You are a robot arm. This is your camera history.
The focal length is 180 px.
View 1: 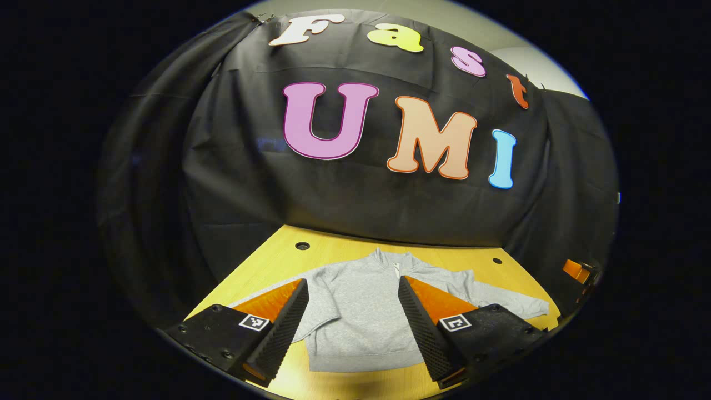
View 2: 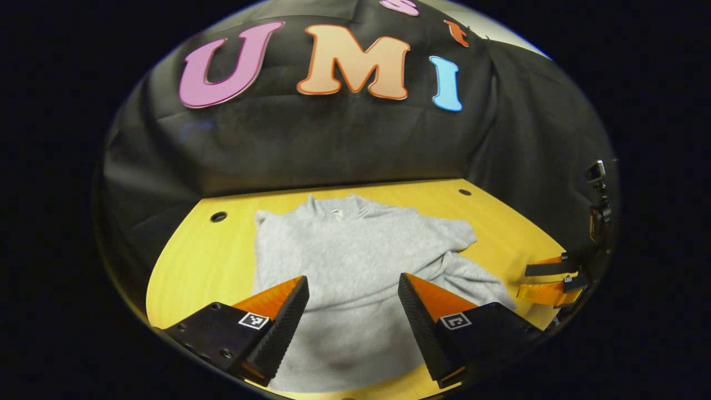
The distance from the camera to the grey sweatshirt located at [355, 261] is 10.8 inches.
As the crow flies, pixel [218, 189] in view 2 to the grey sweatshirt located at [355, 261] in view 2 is 19.0 inches.
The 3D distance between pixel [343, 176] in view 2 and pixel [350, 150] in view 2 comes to 3.8 inches.
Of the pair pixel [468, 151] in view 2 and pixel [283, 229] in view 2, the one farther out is pixel [468, 151] in view 2.
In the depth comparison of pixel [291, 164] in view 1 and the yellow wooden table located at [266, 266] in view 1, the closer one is the yellow wooden table located at [266, 266] in view 1.
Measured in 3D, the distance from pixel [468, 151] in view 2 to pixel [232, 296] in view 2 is 36.0 inches.
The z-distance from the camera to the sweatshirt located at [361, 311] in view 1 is 13.4 inches.
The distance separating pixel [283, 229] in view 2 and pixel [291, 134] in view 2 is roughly 11.4 inches.
